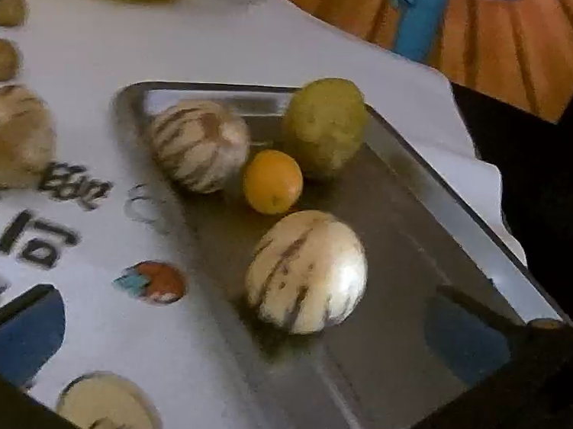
The tray at [364, 379] lies at roughly 23.1 cm from the camera.
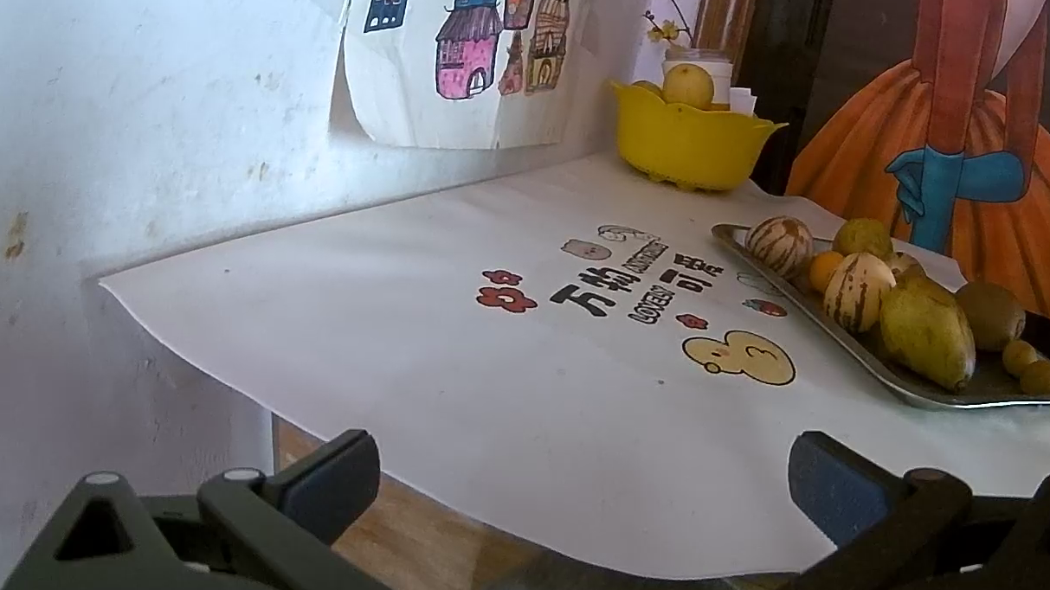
The yellow bowl at [676, 143] lies at roughly 69.2 cm from the camera.
